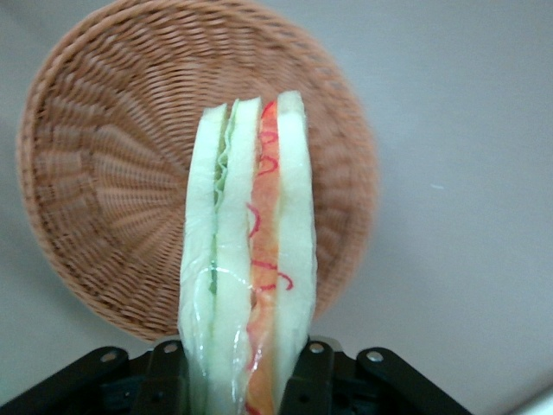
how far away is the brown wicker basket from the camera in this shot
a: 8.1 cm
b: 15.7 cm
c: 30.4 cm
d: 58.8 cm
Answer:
c
